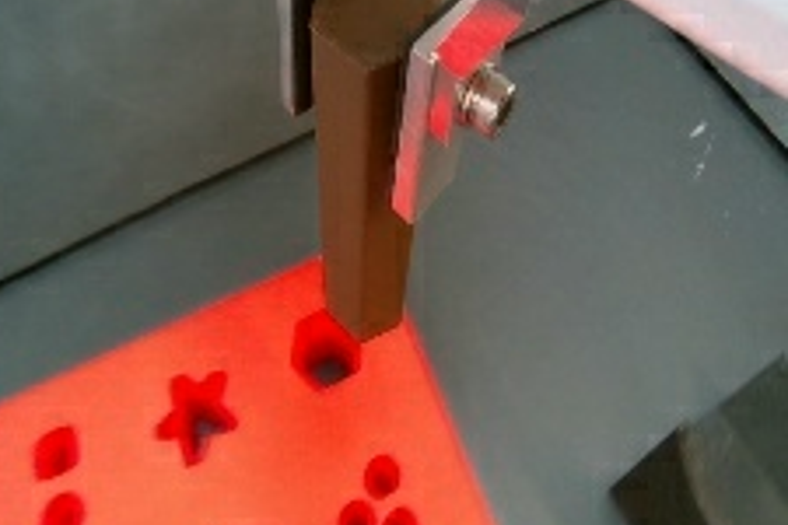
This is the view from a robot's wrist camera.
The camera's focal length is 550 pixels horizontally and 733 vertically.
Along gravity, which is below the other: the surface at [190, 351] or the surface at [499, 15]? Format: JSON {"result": "surface at [190, 351]"}
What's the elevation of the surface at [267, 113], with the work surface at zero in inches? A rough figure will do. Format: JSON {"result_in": 1}
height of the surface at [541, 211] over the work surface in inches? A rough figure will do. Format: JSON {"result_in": 0}
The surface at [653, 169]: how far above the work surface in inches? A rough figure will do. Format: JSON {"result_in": 0}
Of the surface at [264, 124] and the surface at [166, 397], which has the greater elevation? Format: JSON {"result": "surface at [166, 397]"}
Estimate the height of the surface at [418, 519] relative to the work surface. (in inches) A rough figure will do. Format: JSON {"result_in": 2}
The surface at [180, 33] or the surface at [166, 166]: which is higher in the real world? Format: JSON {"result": "surface at [180, 33]"}
